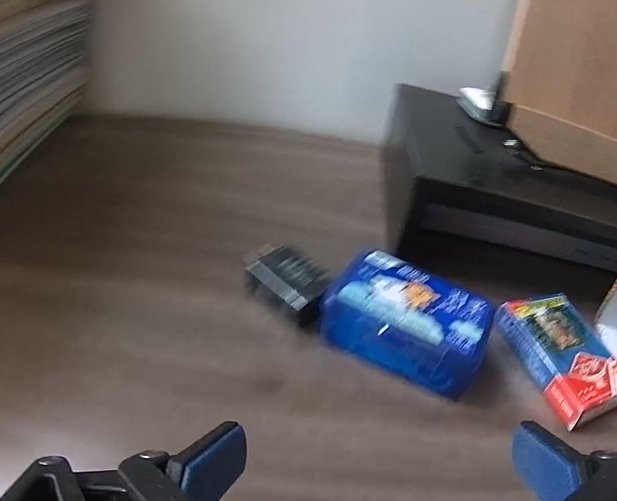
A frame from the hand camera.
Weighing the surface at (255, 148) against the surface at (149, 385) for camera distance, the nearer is the surface at (149, 385).
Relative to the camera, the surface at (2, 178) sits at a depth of 14 inches.
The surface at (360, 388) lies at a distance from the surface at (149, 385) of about 4 inches.
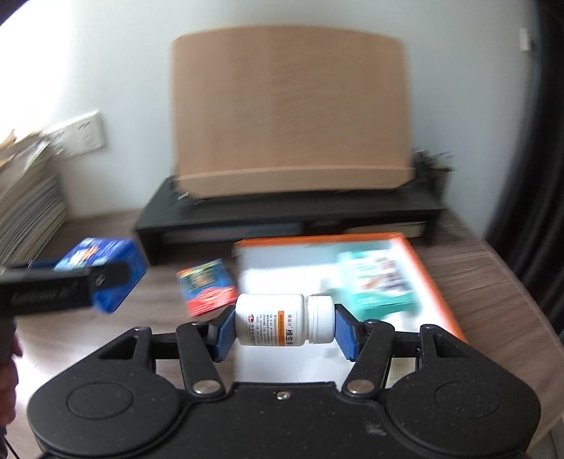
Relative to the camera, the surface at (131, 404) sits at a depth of 2 inches.
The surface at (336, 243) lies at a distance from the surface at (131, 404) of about 13 inches.
